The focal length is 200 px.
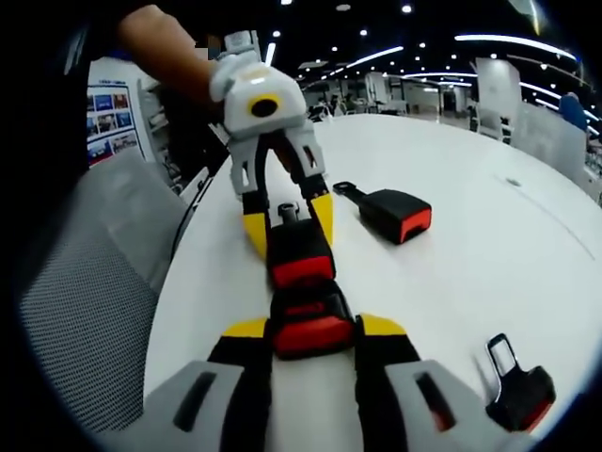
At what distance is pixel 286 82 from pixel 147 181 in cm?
28.9

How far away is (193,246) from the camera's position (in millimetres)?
239

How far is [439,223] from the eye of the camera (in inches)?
7.49

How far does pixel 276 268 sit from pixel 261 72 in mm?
164

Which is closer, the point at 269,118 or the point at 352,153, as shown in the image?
the point at 269,118

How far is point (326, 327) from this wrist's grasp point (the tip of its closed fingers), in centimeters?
2.8

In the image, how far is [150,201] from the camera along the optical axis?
24.7cm

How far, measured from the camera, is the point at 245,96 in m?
0.129

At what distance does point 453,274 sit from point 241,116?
0.743 ft

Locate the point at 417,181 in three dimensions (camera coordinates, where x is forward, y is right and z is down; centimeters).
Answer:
(28.2, 17.7, -8.1)

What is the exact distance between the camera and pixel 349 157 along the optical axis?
42.4 cm

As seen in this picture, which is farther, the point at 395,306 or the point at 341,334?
the point at 395,306

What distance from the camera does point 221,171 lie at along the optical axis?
549 millimetres

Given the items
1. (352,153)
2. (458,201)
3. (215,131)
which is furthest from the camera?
(215,131)

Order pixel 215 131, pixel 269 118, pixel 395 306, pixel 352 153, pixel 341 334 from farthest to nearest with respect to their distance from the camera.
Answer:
pixel 215 131 > pixel 352 153 > pixel 269 118 > pixel 395 306 > pixel 341 334

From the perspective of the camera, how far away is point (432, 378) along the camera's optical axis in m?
0.044

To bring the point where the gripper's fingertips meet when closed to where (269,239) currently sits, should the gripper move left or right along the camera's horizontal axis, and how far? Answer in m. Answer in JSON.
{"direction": "left", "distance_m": 0.039}

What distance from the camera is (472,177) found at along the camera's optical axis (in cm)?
27.2

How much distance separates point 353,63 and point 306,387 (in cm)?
713.7

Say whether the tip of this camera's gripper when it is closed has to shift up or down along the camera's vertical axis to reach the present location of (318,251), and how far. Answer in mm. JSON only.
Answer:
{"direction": "up", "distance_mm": 46}

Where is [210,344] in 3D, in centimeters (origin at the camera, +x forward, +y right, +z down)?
(12.3, -7.6, 8.8)

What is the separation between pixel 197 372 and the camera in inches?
1.94

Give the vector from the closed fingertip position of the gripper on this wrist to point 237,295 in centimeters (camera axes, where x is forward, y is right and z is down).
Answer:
(3.7, -6.7, -0.5)

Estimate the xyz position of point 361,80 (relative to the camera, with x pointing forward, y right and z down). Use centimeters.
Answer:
(470.2, 166.0, -466.1)

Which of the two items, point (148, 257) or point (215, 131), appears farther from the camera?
point (215, 131)

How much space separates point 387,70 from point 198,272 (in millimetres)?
6980

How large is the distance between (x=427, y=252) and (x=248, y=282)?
169mm
